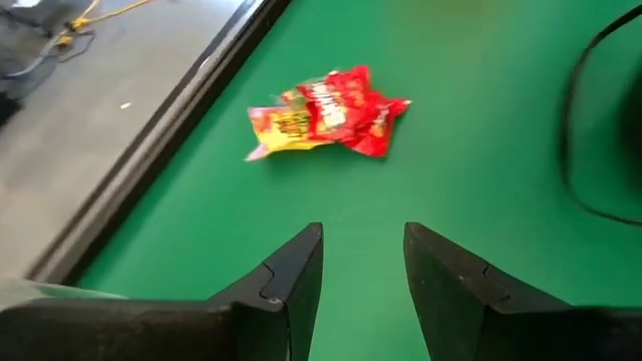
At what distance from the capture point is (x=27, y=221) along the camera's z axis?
155.1 centimetres

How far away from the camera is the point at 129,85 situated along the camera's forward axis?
184.1cm

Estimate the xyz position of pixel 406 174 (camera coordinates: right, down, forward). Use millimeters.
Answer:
(67, -7, 261)

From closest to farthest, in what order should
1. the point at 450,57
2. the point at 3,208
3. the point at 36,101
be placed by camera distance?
the point at 450,57 → the point at 3,208 → the point at 36,101

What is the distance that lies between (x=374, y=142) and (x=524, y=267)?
0.454 ft

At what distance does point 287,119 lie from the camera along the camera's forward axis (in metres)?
0.299

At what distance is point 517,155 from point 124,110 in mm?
1981

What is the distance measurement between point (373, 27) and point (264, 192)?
0.706ft

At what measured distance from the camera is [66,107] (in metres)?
1.906

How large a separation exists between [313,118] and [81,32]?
2.829 meters

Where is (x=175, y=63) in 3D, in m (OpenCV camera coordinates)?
(-0.842, -0.679, 1.826)

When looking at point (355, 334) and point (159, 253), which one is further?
point (159, 253)

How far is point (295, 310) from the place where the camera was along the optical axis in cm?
6.9

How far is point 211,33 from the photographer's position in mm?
1868

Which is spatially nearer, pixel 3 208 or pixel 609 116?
pixel 609 116

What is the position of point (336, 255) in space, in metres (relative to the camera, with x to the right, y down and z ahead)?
(0.010, 0.054, 0.245)

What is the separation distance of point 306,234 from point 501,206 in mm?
190

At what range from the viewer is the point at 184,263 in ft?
0.899

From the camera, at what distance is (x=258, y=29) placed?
0.384 meters

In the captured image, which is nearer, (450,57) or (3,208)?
(450,57)

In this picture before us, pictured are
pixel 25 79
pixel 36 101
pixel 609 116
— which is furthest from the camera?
pixel 25 79

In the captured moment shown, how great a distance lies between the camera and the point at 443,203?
24.3cm

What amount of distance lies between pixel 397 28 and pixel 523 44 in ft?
0.392
